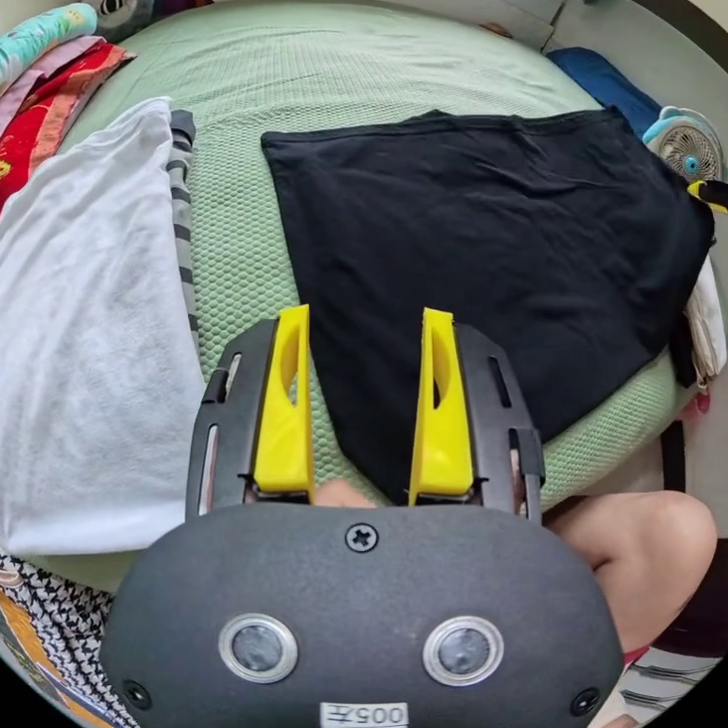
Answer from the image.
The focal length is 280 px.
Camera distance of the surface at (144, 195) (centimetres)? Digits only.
13.0
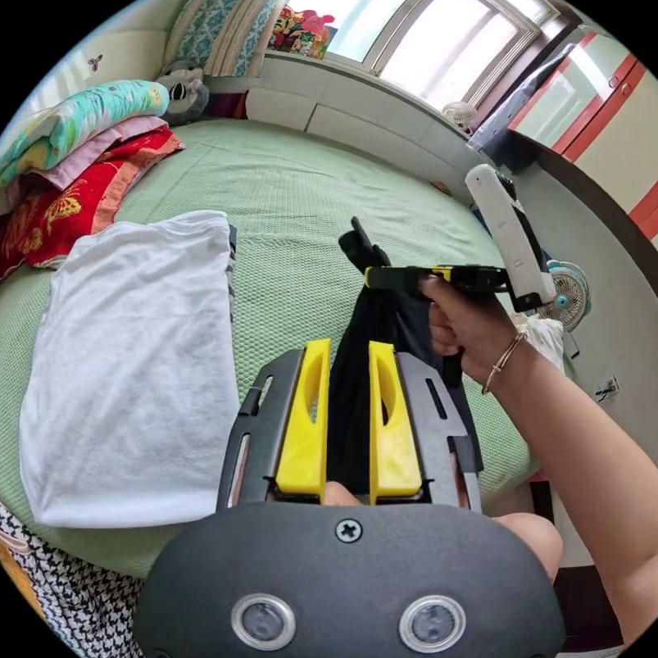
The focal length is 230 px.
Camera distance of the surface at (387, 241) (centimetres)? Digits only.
51.2
